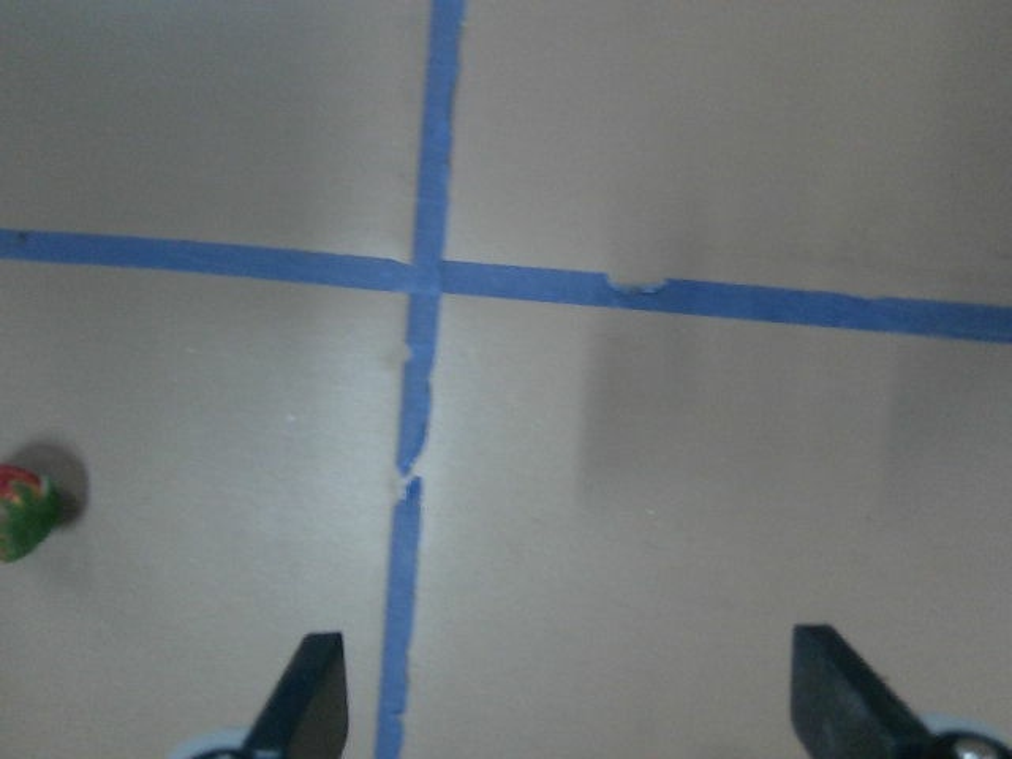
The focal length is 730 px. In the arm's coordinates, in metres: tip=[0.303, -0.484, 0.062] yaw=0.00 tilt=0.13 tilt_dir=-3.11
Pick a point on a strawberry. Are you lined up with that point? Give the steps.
Strawberry: pixel (29, 502)
Going straight down, the gripper lands at: (578, 543)
Offset right in the image ≈ -0.186 m
Offset up in the image ≈ 0.012 m
Image right, in the arm's axes = (cos(yaw), sin(yaw)) = (cos(0.00), sin(0.00)) = (1.000, 0.000)
Image up, in the arm's axes = (-sin(yaw), cos(yaw)) = (0.000, 1.000)
Move = offset right × image right + offset up × image up = -0.186 × (1.000, 0.000) + 0.012 × (0.000, 1.000) = (-0.186, 0.012) m
Goal = tip + move = (0.303, -0.484) + (-0.186, 0.012) = (0.117, -0.472) m
Length of the move = √((-0.186)² + 0.012²) = 0.186 m
Lined up (within 0.02 m)? 0.186 ≥ 0.02, so no
